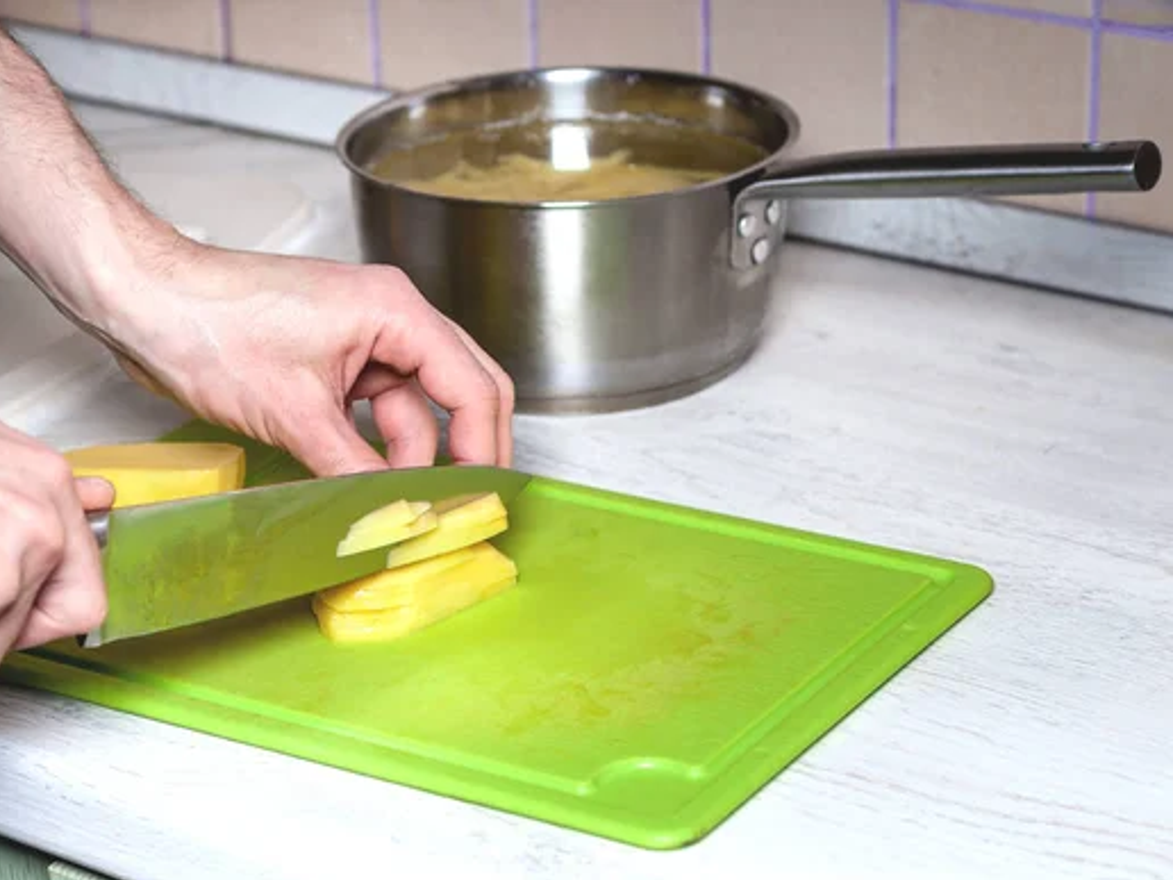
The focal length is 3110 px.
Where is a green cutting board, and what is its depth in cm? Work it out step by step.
Location: (562, 665)
Opposite edges: (10, 678), (985, 596)
Apparent span = sqrt((985 - 10)^2 + (678 - 596)^2) = 978 px
Actual span: about 33.8 cm
Depth = focal length * actual span / apparent span = 3110 * 33.8 / 978 = 107.5 cm
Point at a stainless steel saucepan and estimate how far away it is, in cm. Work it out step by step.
Location: (658, 246)
Opposite edges: (364, 239), (1155, 178)
Apparent span = sqrt((1155 - 364)^2 + (239 - 178)^2) = 793 px
Actual span: about 31.4 cm
Depth = focal length * actual span / apparent span = 3110 * 31.4 / 793 = 123.1 cm
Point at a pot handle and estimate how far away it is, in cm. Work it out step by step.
Location: (937, 180)
Opposite edges: (733, 208), (1155, 153)
Apparent span = sqrt((1155 - 733)^2 + (208 - 153)^2) = 426 px
Actual span: about 16.1 cm
Depth = focal length * actual span / apparent span = 3110 * 16.1 / 426 = 117.5 cm
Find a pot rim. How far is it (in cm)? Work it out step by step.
Location: (567, 71)
Opposite edges: (339, 130), (799, 126)
Apparent span = sqrt((799 - 339)^2 + (130 - 126)^2) = 460 px
Actual span: about 18.8 cm
Depth = focal length * actual span / apparent span = 3110 * 18.8 / 460 = 127.1 cm
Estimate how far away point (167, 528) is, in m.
1.04
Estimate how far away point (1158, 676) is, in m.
1.06
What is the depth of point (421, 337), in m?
1.14
